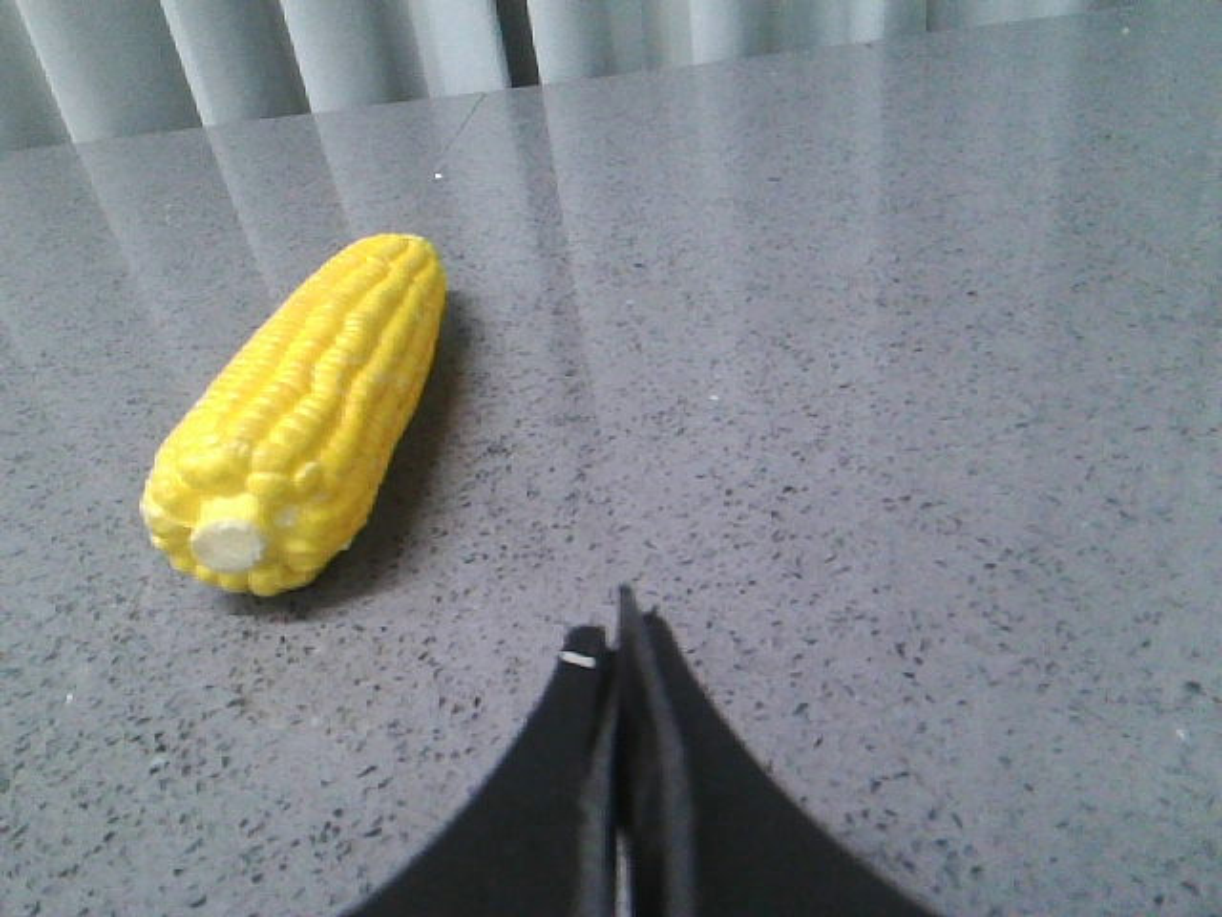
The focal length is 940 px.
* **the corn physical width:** 4.9 centimeters
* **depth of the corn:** 20.6 centimeters
